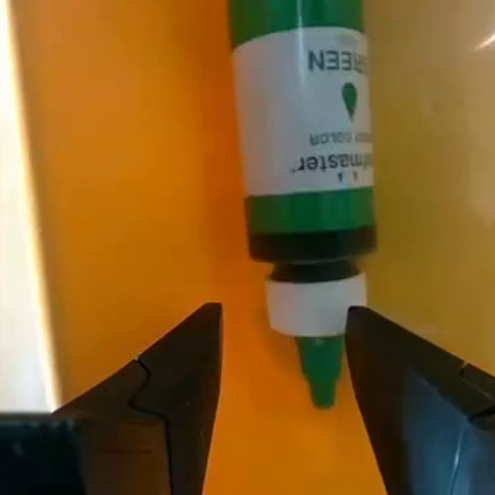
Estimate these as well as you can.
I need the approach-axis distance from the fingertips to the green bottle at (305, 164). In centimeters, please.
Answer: 0.8 centimetres
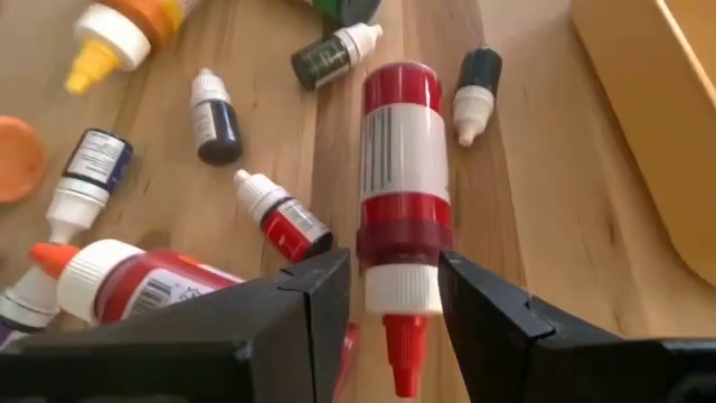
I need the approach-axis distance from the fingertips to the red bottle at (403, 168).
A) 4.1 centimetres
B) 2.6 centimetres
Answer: B
